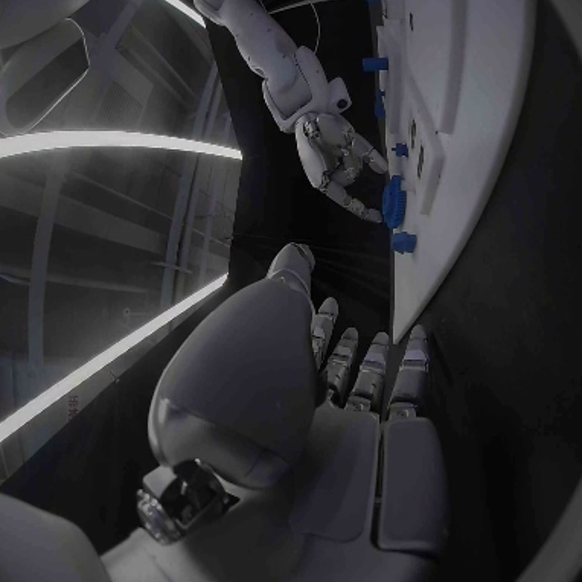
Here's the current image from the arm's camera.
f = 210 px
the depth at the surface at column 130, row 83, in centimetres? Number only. 147.5
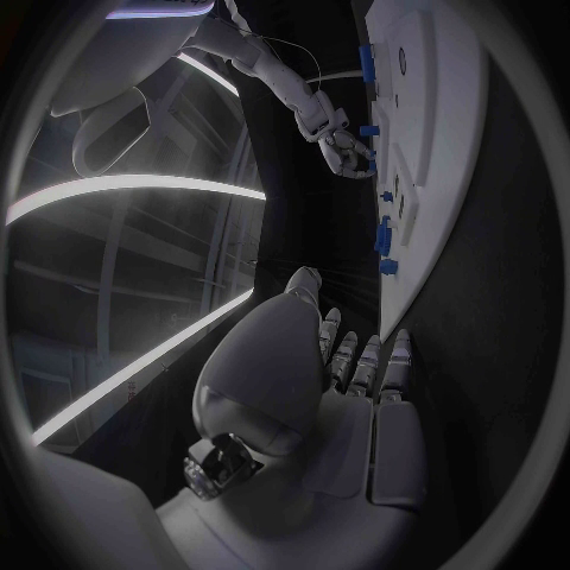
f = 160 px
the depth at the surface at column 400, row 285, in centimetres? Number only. 12.5
